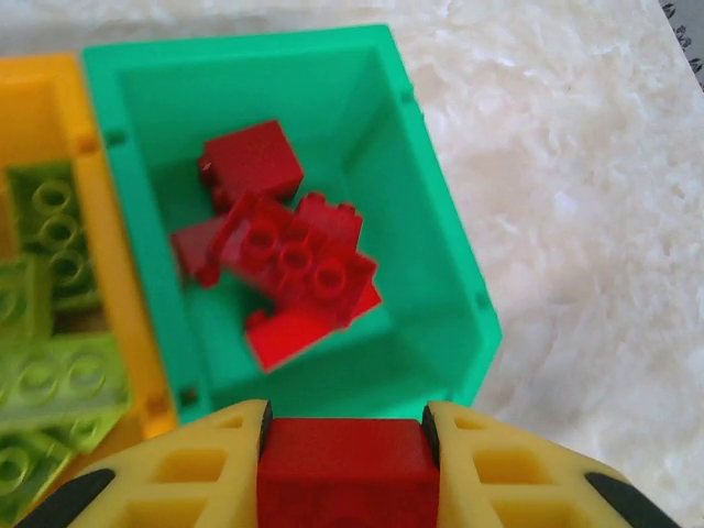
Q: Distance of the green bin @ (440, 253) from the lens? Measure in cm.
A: Somewhere near 18.4 cm.
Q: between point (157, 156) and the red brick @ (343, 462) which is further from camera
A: Point (157, 156) sits farther back.
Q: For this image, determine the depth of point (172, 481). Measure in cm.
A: Estimated at 6.4 cm.
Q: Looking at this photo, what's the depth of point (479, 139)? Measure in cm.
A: 28.4 cm, roughly.
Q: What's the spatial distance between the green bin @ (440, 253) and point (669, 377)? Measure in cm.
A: approx 22.3 cm
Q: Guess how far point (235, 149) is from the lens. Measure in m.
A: Maybe 0.201 m.
